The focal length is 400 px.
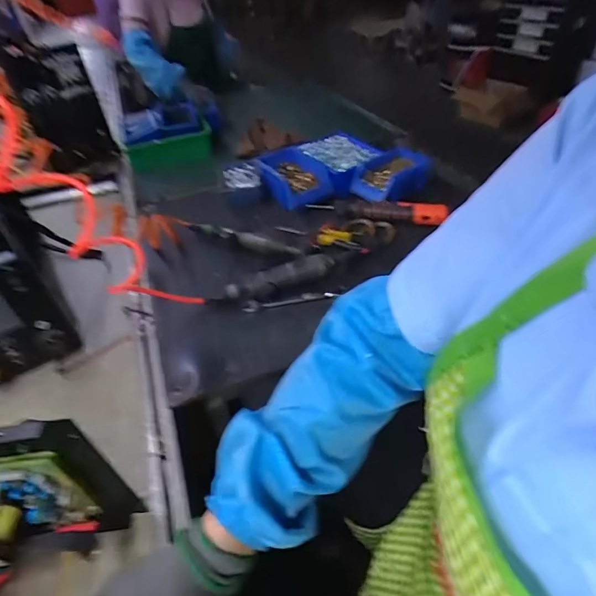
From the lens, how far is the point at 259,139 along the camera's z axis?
4.253 feet

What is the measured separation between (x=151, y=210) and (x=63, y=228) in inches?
11.12

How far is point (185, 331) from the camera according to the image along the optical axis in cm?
65.2

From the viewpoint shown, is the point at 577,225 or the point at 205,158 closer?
the point at 577,225

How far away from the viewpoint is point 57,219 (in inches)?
40.21

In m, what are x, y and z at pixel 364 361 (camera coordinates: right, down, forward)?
(0.054, 0.051, 0.324)

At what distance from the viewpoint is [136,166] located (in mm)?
1138

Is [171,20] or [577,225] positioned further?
[171,20]

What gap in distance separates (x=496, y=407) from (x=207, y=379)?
0.425 meters

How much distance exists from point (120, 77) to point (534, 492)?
8.532ft

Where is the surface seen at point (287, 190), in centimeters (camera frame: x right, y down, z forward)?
(-2.4, -24.2, 90.3)

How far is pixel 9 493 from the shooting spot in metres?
0.352

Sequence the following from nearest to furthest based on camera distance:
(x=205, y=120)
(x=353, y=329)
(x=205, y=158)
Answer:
1. (x=353, y=329)
2. (x=205, y=158)
3. (x=205, y=120)

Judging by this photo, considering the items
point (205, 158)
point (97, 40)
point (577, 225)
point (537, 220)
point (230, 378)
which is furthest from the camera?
point (97, 40)

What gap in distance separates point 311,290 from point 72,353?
39.5 centimetres

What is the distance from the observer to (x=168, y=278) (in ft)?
2.620

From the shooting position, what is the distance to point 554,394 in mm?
186

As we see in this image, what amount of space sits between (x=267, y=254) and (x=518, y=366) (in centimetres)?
58.1

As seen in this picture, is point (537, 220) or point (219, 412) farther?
point (219, 412)

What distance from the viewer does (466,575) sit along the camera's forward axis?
0.733 feet

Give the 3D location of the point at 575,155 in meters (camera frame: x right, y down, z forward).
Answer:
(0.145, -0.075, 0.209)

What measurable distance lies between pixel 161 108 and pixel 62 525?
1.222 meters

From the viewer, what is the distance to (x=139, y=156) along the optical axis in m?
1.104
